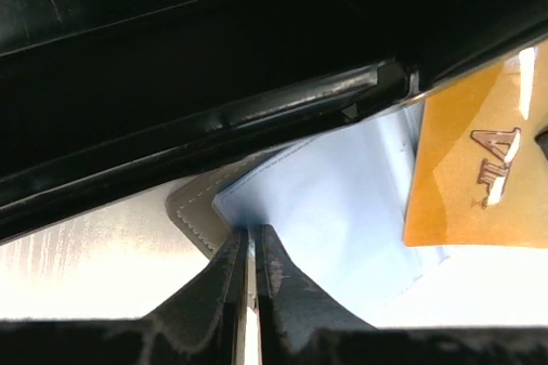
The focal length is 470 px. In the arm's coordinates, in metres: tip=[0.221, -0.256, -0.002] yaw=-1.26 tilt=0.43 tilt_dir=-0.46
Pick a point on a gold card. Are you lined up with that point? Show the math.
Gold card: pixel (488, 199)
Going straight down, the gripper lands at: (249, 233)
Offset right in the image ≈ 0.076 m
Offset up in the image ≈ 0.007 m
Image right, in the arm's axes = (cos(yaw), sin(yaw)) = (cos(-1.26), sin(-1.26)) = (0.306, -0.952)
Image up, in the arm's axes = (-sin(yaw), cos(yaw)) = (0.952, 0.306)
Move = offset right * image right + offset up * image up = 0.076 * (0.306, -0.952) + 0.007 * (0.952, 0.306) = (0.030, -0.070) m
Goal = tip + move = (0.221, -0.256) + (0.030, -0.070) = (0.251, -0.326) m
Distance to move = sqrt(0.030^2 + (-0.070)^2) = 0.076 m
Lined up (within 0.02 m)? 0.076 >= 0.02, so no
